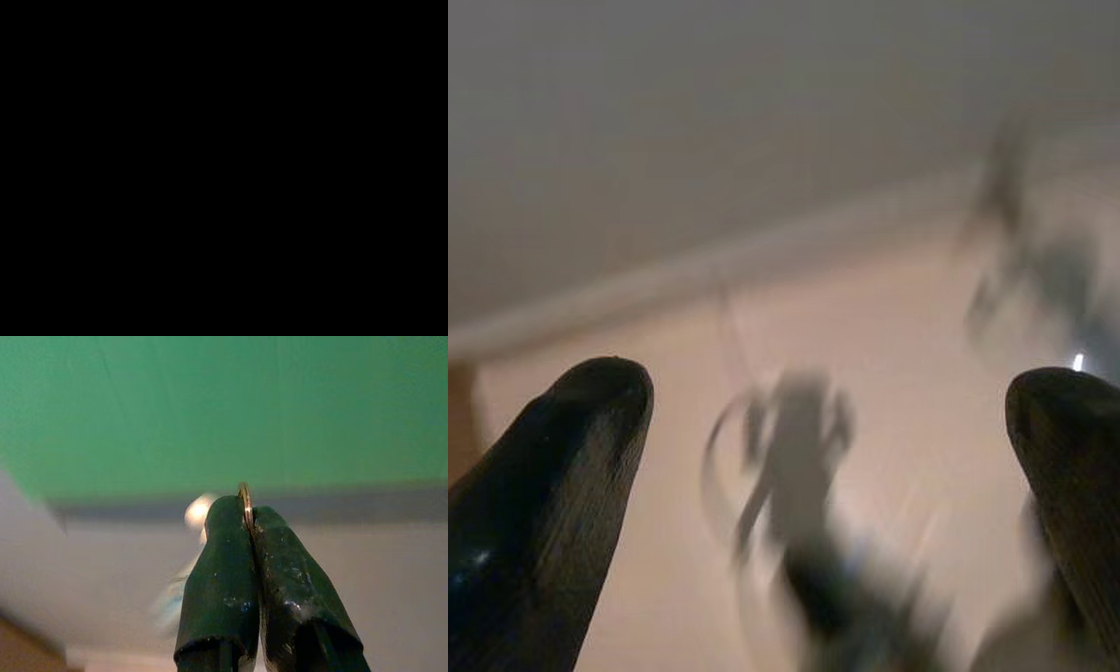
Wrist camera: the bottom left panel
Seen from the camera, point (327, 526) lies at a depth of 34.0 centimetres.
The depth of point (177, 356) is 21.7 centimetres.
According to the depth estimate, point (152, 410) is 25.2 centimetres from the camera.
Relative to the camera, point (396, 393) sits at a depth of 21.1 centimetres.
